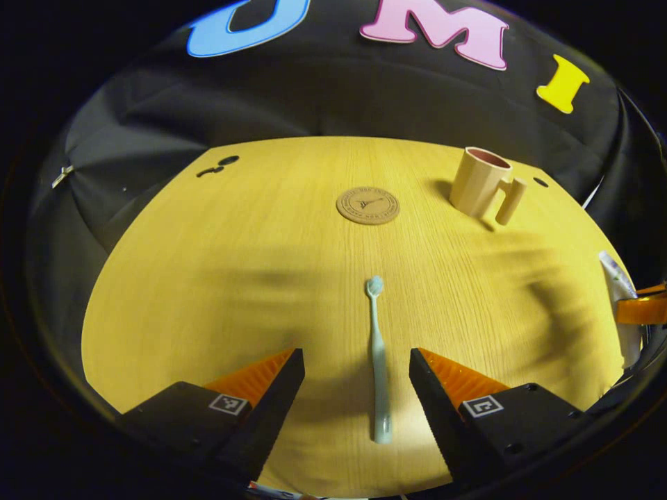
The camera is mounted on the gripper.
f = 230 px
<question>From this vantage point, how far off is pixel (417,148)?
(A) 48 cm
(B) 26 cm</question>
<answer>(A) 48 cm</answer>
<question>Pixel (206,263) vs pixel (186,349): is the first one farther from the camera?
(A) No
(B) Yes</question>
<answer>(B) Yes</answer>
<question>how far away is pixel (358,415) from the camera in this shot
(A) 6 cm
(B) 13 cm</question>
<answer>(B) 13 cm</answer>
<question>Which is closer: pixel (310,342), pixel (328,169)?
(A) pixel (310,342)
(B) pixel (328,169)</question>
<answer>(A) pixel (310,342)</answer>
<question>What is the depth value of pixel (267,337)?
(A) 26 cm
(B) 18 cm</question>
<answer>(B) 18 cm</answer>
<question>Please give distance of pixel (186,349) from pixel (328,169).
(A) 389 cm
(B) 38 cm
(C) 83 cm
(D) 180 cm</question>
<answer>(B) 38 cm</answer>
